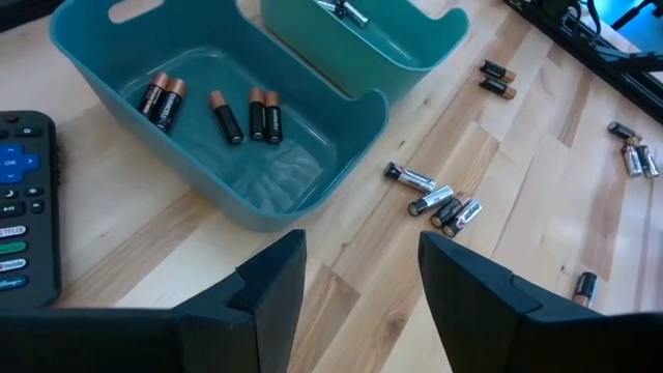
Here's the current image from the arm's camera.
Counting everything to the gripper's left as seen by the camera, is the copper-tipped battery seen at (224, 114) one of the things counted?
A: no
B: yes
B
Turn this picture through a half turn: is the dark copper-ended battery seen at (157, 87) then on the left or right of it?
A: left
B: right
B
